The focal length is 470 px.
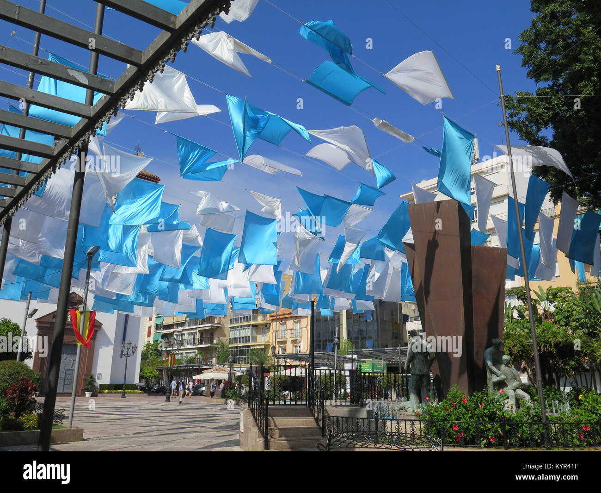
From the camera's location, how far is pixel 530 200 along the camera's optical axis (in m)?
13.7

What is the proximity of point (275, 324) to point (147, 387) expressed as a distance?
19595mm

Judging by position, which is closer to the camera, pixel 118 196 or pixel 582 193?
pixel 118 196

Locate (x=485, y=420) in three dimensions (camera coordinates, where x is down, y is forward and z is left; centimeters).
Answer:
(333, 896, -354)

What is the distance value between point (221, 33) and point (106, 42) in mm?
4614

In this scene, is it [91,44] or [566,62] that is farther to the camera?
[566,62]

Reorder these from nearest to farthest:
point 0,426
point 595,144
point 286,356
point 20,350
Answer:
point 0,426 < point 595,144 < point 20,350 < point 286,356

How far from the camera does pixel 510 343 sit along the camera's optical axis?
63.3ft

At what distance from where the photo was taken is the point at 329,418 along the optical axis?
10508mm

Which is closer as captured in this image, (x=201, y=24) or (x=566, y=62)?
(x=201, y=24)

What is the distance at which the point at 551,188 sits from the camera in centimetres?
1736

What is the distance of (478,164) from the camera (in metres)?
40.8

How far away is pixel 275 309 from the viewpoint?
72.1ft

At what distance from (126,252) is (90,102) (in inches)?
353

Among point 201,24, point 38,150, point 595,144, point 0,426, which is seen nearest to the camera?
point 201,24

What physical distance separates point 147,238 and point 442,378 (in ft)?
33.6

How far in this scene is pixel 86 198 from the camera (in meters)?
12.4

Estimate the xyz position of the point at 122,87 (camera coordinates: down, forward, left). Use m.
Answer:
(-1.86, 5.49, 2.08)

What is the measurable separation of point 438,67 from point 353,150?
264cm

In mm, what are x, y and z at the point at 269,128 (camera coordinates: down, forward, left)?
(-2829, 11234, 749)

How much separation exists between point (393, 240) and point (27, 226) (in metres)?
10.9

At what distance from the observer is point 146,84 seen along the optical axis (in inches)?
336

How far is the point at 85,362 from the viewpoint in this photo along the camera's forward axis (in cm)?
3775
